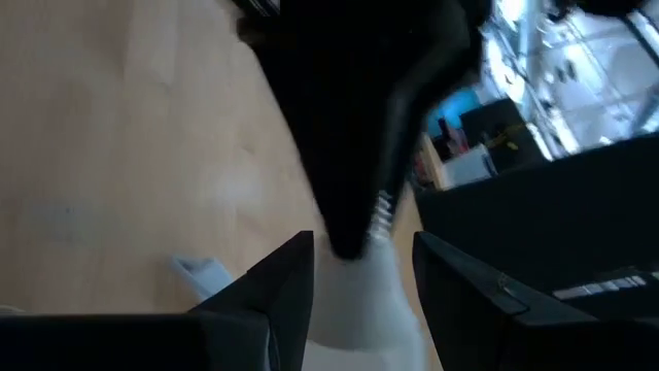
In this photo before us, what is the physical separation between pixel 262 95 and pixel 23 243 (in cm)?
35.0

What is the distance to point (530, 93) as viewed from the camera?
13.005 ft

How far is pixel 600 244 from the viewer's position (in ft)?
3.977

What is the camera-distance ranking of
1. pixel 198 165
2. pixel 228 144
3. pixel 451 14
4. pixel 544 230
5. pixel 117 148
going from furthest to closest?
pixel 544 230 → pixel 228 144 → pixel 198 165 → pixel 117 148 → pixel 451 14

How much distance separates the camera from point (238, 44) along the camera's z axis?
0.466 m

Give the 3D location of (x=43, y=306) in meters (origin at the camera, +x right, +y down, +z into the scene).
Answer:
(-0.155, 0.062, 0.177)

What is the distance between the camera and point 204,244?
0.961 feet

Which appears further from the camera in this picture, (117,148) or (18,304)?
(117,148)

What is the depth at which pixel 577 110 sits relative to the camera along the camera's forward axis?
3693 millimetres

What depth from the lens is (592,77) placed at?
3.685 meters

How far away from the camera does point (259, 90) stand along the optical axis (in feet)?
1.573

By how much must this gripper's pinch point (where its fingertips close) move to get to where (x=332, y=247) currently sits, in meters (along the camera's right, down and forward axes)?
(-0.012, 0.002, 0.011)

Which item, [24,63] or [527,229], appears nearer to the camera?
[24,63]

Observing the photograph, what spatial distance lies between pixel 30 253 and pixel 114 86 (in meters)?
0.142

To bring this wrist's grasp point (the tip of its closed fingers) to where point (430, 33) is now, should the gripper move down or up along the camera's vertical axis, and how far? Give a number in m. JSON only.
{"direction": "up", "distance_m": 0.057}

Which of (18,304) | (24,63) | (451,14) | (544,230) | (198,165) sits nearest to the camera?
(451,14)

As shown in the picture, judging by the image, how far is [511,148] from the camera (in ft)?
7.506

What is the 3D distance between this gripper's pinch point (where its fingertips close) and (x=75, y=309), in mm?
184

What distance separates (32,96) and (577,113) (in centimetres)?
456.2

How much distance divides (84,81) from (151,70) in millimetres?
71

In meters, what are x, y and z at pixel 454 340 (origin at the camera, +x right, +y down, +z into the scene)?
(0.027, 0.035, 0.077)

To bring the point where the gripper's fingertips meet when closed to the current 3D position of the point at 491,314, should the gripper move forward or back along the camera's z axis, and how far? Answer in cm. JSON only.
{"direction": "back", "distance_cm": 4.8}

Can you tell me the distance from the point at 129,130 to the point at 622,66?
4.766 metres

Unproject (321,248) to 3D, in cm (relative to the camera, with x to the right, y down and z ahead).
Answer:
(-0.5, 2.1, 12.1)

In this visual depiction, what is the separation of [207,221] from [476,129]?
2.705 meters

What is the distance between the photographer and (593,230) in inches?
48.41

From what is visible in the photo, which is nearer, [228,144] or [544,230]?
[228,144]
